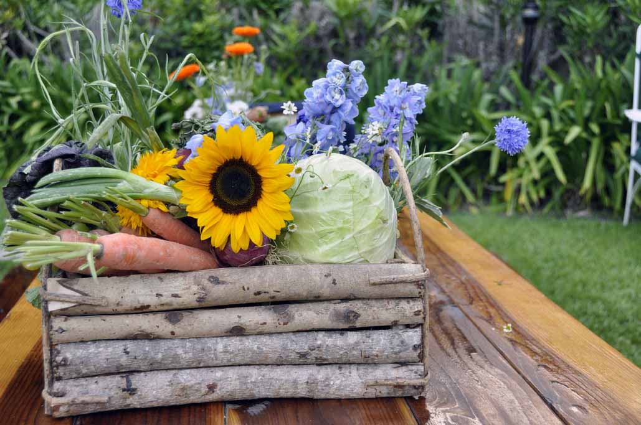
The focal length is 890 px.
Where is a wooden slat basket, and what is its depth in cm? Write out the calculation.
Location: (237, 334)
Endpoints: (45, 350), (426, 318)
Size in the image = √((426 − 45)² + (350 − 318)²) = 382 px
Real size ≈ 44.3 cm
Distance = focal length × real size ÷ size in the image = 890 × 44.3 ÷ 382 = 103.2 cm
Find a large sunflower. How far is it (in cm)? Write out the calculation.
Location: (237, 188)
Endpoints: (232, 127), (242, 248)
Size in the image = √((242 − 232)² + (248 − 127)²) = 121 px
Real size ≈ 13.9 cm
Distance = focal length × real size ÷ size in the image = 890 × 13.9 ÷ 121 = 102.2 cm
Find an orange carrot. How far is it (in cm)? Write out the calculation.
Location: (151, 253)
Endpoints: (96, 242), (217, 261)
Size in the image = √((217 − 96)² + (261 − 242)²) = 122 px
Real size ≈ 13.9 cm
Distance = focal length × real size ÷ size in the image = 890 × 13.9 ÷ 122 = 101.4 cm
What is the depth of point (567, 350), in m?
1.182
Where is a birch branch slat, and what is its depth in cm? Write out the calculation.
Location: (236, 287)
Endpoints: (48, 289), (420, 279)
Size in the image = √((420 − 48)² + (289 − 279)²) = 372 px
Real size ≈ 42.7 cm
Distance = focal length × real size ÷ size in the image = 890 × 42.7 ÷ 372 = 102.2 cm
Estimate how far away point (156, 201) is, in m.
1.049
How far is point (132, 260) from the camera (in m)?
1.013
